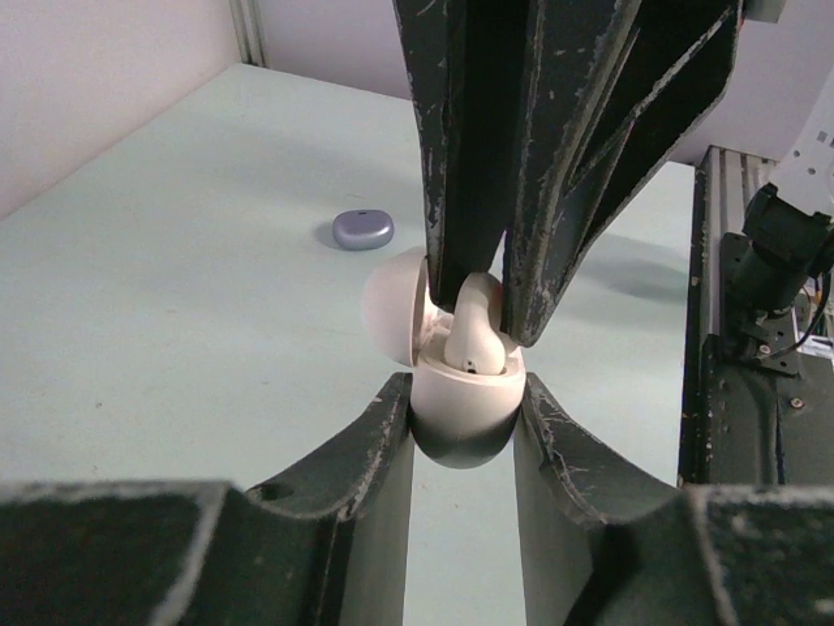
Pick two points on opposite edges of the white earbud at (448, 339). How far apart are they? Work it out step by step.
Real size ~ 4.8 cm
Opposite edges: (409, 250), (497, 452)
Size in pixels = sqrt((497 - 409)**2 + (452 - 250)**2) = 220 px
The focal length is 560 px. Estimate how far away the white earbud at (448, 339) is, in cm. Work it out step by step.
Distance = focal length * real size / size in pixels = 560 * 4.8 / 220 = 12.2 cm
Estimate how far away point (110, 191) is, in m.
0.627
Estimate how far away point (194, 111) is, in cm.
75.8
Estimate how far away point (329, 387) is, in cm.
47.2
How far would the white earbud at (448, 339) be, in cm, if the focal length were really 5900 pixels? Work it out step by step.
Distance = focal length * real size / size in pixels = 5900 * 4.8 / 220 = 128.7 cm
